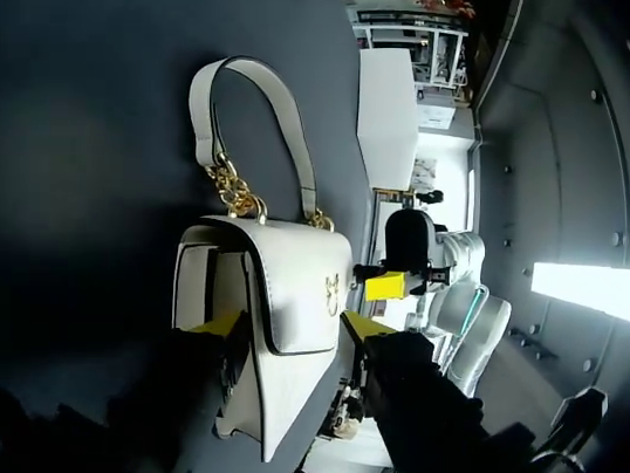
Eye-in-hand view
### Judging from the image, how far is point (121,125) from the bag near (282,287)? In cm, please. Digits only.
10.2

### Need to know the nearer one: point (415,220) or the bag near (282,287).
bag near (282,287)

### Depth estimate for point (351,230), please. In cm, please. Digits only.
61.5

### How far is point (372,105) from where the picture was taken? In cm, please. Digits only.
54.2

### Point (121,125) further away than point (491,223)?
No

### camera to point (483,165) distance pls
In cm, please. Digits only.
452.2

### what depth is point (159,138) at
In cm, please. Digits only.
9.3

